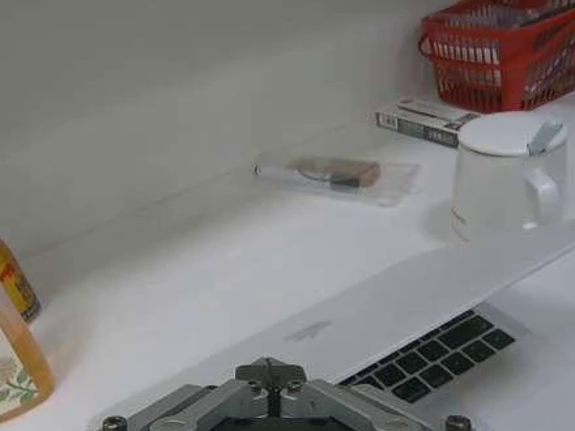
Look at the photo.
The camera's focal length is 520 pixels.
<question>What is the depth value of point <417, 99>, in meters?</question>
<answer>0.749 m</answer>
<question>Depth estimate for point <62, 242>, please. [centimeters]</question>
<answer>61.2 cm</answer>
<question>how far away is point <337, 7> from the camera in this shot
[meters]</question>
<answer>0.697 m</answer>
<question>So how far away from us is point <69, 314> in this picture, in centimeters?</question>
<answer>49.0 cm</answer>
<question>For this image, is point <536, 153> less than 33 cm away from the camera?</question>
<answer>no</answer>
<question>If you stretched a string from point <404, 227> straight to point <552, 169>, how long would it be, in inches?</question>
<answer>5.6 in</answer>
